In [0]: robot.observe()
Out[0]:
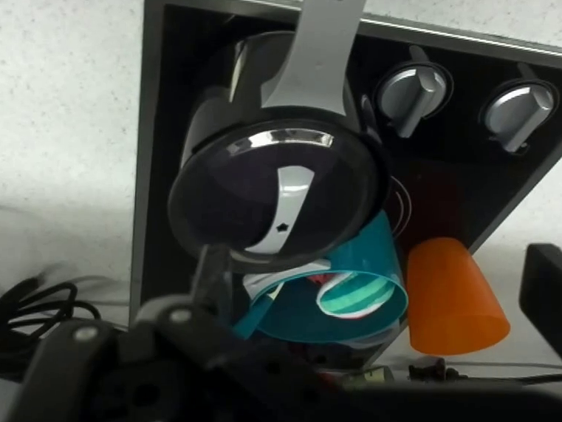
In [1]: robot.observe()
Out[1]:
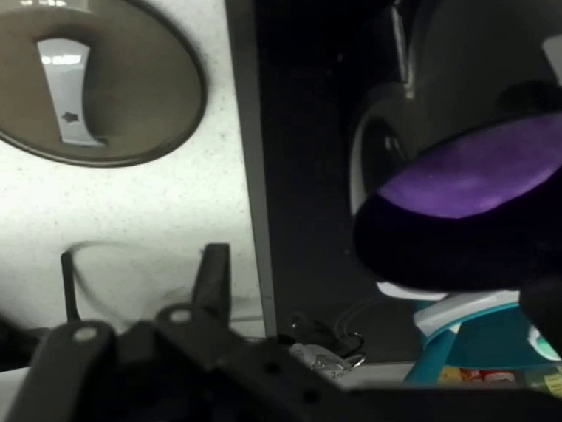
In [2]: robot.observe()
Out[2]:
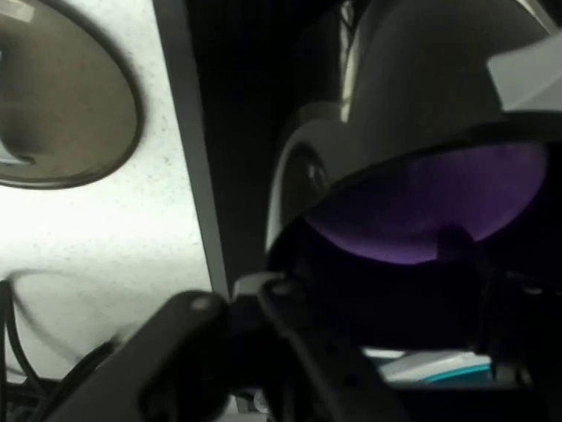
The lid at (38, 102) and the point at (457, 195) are 159 mm apart.
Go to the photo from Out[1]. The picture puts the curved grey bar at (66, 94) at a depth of 217 mm.
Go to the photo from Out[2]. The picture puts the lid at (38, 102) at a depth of 208 mm.
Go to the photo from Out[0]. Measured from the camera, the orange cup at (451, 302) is 421 mm away.
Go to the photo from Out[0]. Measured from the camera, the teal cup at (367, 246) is 366 mm away.
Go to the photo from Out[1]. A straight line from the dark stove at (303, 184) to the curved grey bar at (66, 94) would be 135 mm long.
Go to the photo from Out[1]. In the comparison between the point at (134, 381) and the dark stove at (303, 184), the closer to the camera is the point at (134, 381).
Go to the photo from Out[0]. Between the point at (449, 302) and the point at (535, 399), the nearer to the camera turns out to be the point at (535, 399).
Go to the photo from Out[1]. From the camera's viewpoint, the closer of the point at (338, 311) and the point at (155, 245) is the point at (155, 245).
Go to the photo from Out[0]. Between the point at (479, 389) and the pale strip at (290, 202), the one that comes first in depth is the point at (479, 389).
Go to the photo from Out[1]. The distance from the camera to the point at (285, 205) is 320 mm.
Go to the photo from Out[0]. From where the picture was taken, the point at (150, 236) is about 453 mm away.
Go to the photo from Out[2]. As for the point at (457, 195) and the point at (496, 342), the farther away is the point at (457, 195).
